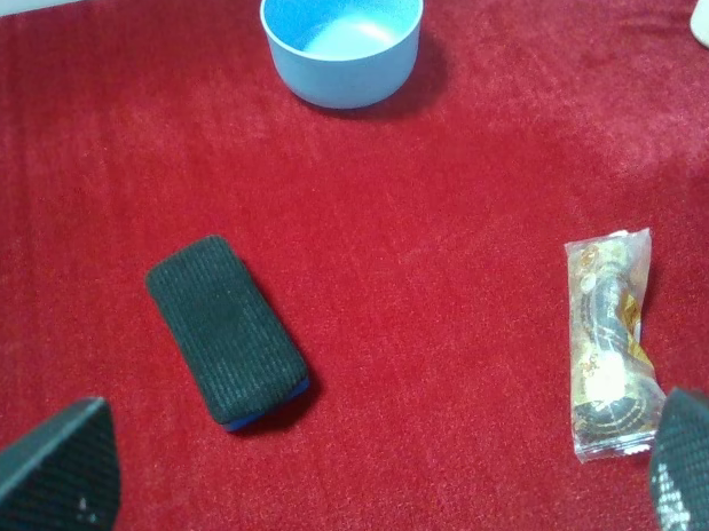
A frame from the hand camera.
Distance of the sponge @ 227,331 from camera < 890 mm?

yes

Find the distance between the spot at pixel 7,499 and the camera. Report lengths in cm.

That's 9.2 cm.

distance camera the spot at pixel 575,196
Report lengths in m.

About 0.462 m.

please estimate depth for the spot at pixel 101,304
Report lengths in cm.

That's 43.0 cm.

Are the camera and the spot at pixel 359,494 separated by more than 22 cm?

yes

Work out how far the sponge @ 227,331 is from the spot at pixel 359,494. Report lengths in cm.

Roughly 11.2 cm.

